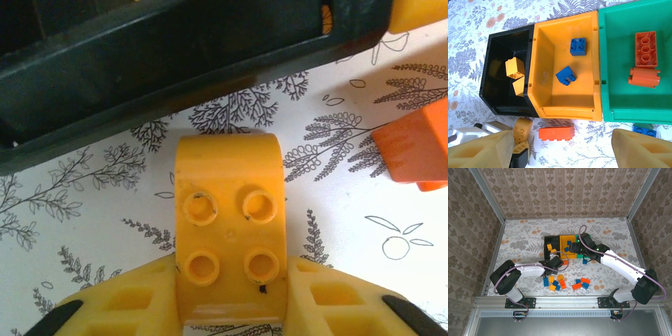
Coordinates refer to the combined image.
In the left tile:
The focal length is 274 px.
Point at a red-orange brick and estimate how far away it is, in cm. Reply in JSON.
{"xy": [413, 150], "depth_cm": 7.4}
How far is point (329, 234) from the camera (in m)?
0.094
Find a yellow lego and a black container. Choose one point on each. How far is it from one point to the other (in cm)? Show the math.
Yellow lego: at (229, 210), depth ≈ 7.7 cm
Black container: at (140, 63), depth ≈ 6.6 cm
Difference across the image ≈ 4.3 cm
Depth difference = 7.7 - 6.6 = 1.1 cm
Distance = √(difference across the image² + depth difference²) = √(4.3² + 1.1²) = 4.4 cm
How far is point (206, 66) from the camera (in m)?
0.068
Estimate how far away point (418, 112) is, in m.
0.066
